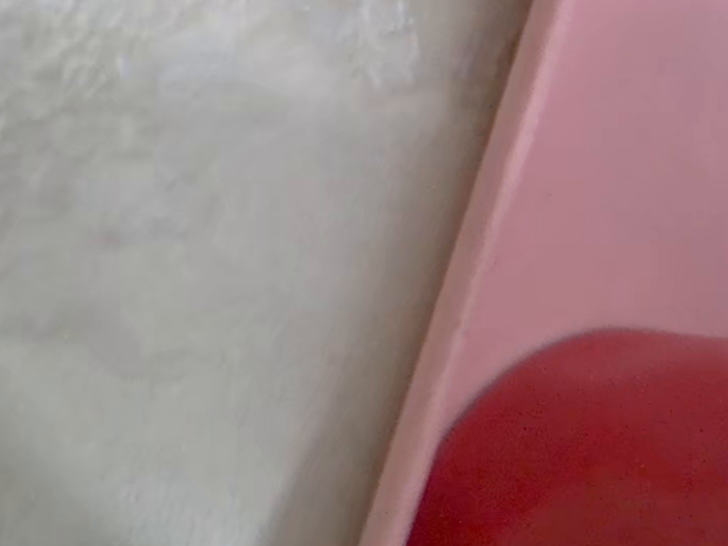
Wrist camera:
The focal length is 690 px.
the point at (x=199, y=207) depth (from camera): 89 millimeters
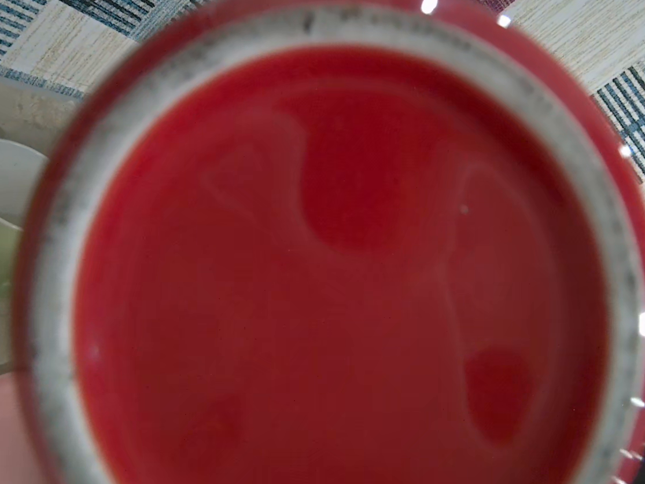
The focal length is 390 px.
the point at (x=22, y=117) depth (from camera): 492 millimeters
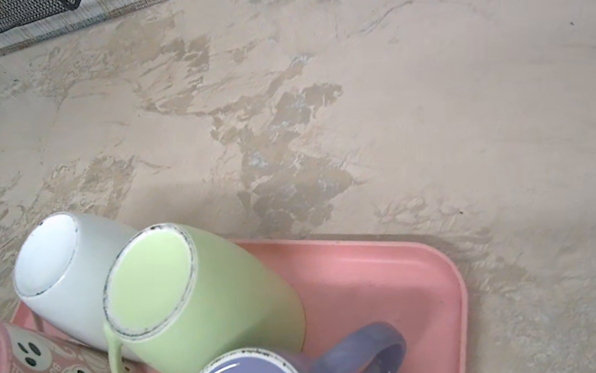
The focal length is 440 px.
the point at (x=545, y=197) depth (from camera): 261 millimeters
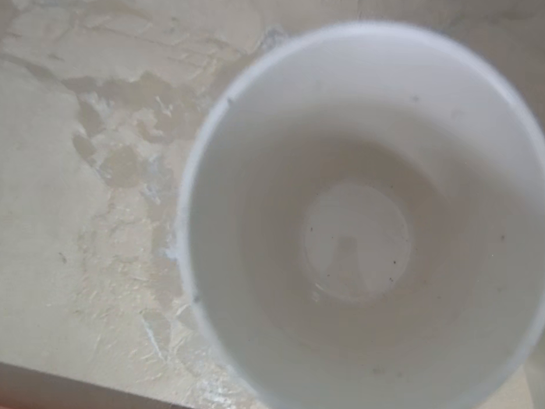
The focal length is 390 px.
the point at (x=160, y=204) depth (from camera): 197 millimeters
